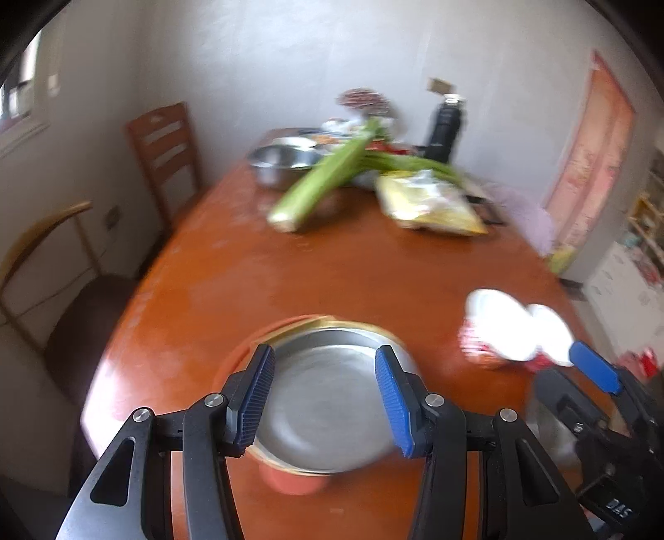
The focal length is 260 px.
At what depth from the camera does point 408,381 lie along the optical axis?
90mm

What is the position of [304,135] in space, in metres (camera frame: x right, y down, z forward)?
(-0.070, -0.458, 0.692)

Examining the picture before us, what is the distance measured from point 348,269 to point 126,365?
31.0cm

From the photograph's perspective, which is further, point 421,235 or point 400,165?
point 400,165

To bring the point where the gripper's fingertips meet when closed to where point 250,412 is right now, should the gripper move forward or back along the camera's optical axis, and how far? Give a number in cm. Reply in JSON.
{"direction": "back", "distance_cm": 5.2}

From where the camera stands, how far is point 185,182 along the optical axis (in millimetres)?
1094

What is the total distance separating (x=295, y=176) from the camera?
454mm

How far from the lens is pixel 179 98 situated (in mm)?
809

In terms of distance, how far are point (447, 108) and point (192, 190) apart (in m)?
1.202

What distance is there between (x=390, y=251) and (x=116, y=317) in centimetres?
72.7

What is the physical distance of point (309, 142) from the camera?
596 millimetres

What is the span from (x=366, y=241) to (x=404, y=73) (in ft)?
3.216

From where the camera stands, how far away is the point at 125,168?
811mm

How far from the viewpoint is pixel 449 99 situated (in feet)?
1.862

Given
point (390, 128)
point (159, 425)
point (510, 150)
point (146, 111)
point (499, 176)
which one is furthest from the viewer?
point (499, 176)

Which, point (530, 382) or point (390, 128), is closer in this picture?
point (530, 382)

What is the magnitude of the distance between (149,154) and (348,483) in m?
1.079

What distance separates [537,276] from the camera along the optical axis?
453 millimetres

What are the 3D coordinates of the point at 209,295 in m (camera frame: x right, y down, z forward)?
(-0.144, 0.013, 0.291)

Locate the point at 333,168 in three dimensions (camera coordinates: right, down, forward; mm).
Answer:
(10, -202, 416)

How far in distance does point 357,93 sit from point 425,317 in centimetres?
93.3

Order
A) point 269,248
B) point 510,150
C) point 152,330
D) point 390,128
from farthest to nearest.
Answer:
point 510,150 > point 390,128 > point 269,248 > point 152,330

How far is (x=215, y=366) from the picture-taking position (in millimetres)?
230

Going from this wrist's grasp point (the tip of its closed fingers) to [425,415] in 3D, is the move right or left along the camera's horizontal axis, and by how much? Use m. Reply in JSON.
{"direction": "right", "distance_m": 0.033}

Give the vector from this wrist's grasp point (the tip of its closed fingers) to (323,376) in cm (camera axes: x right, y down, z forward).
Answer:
(-0.3, 4.8, 9.1)

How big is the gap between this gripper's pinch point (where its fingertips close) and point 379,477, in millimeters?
150
